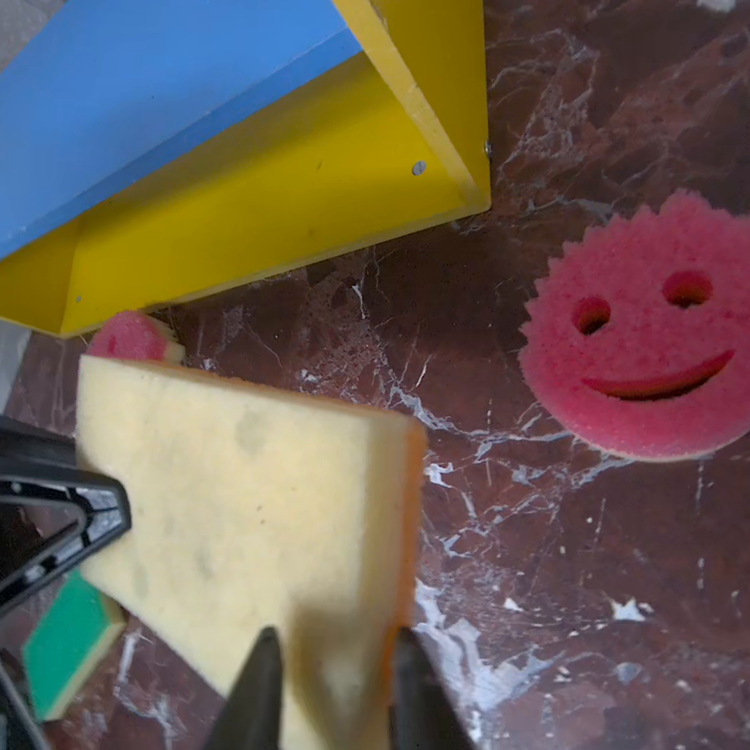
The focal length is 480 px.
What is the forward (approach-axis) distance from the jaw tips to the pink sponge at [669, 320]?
About 12.1cm along the axis.
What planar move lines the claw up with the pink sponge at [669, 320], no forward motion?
14.0cm right and 1.7cm up should do it.
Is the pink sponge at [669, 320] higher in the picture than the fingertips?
Yes.
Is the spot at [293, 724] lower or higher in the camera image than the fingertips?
In the camera image, the spot at [293, 724] appears lower than the fingertips.
